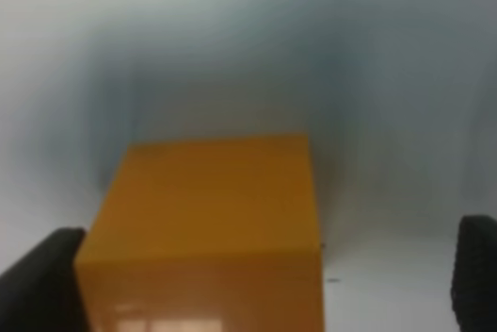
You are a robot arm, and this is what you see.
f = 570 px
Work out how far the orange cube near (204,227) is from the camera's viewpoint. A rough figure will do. It's about 0.10 m away.
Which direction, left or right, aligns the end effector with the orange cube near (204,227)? It's left for the orange cube near (204,227).
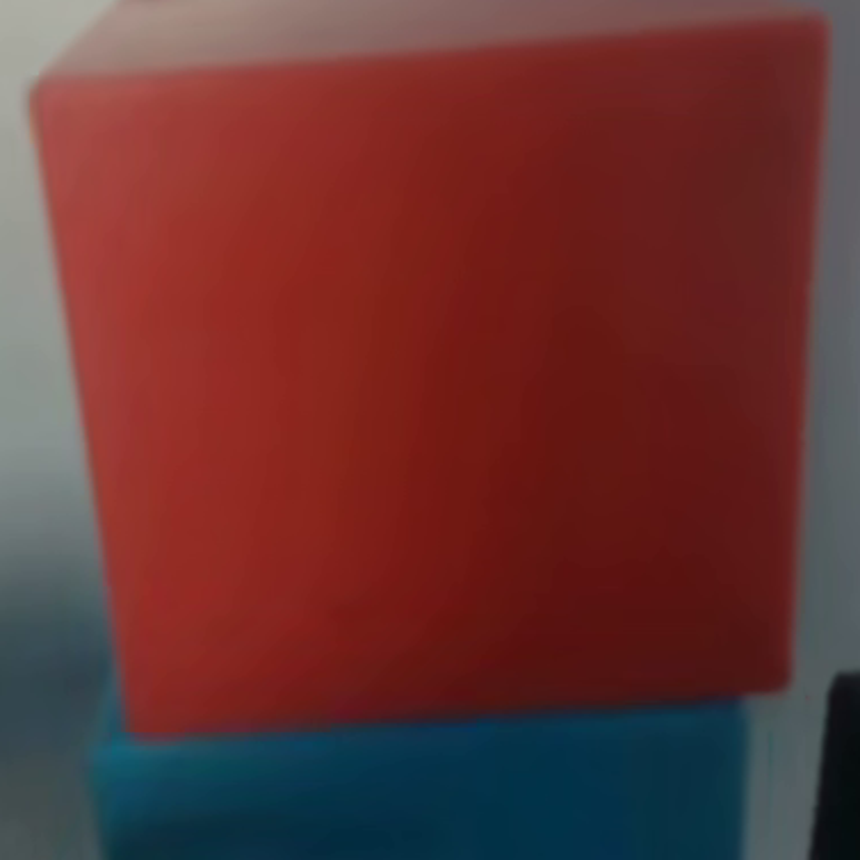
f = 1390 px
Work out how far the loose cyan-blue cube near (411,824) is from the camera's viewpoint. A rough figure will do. It's about 0.09 m away.
